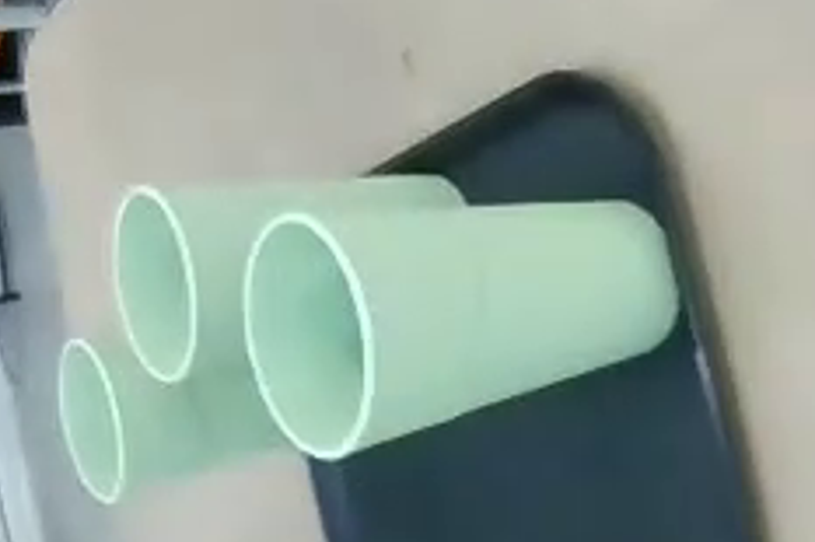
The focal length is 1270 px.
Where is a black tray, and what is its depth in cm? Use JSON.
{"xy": [564, 526], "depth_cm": 59.7}
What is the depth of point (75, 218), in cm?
103.8
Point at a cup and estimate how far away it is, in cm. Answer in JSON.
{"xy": [393, 323], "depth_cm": 41.3}
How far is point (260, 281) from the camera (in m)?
0.465
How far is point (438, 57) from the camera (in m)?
0.607
